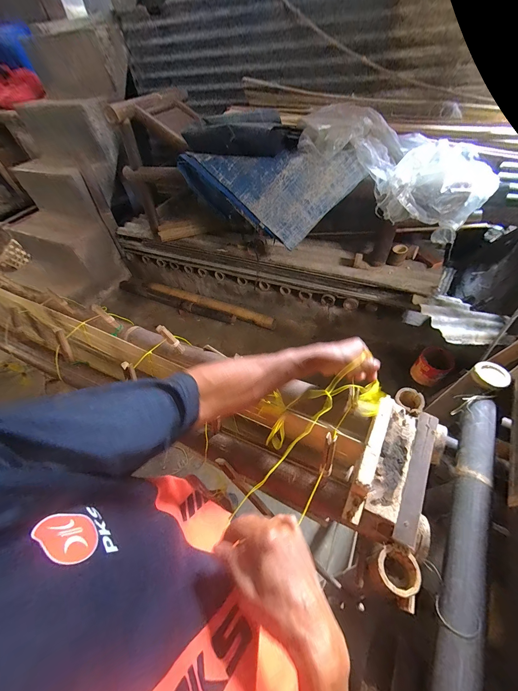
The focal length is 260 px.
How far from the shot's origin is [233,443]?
1.329 ft

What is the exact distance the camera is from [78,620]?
14.0cm

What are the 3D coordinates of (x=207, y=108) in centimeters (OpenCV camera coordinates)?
(-34.5, -158.3, 174.1)

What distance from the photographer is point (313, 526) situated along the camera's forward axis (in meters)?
1.028

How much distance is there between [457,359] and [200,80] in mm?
2195

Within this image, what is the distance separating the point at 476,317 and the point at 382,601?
1.211 meters

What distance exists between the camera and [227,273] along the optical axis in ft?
5.450

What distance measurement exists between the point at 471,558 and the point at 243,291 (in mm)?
1516

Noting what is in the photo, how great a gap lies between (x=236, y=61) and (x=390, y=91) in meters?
0.918

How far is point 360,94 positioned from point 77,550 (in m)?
1.926

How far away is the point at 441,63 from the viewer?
4.028 ft

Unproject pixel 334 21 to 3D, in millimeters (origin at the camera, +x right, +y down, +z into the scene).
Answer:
(390, -1671, 1340)

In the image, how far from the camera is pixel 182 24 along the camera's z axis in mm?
1421

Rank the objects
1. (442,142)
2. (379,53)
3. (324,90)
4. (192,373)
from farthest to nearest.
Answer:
(324,90) > (379,53) > (442,142) > (192,373)

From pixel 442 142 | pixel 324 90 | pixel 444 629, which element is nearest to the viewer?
pixel 444 629

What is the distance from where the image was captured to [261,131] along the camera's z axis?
1.085m

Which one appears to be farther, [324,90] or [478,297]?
[478,297]

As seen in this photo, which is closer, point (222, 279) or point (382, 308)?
point (382, 308)

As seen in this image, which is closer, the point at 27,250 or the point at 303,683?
the point at 303,683

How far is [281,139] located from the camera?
3.554 ft

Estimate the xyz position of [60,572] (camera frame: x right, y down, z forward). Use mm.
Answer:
(-114, 130, 149)

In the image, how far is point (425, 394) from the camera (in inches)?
52.62

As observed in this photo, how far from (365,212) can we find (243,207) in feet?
1.914
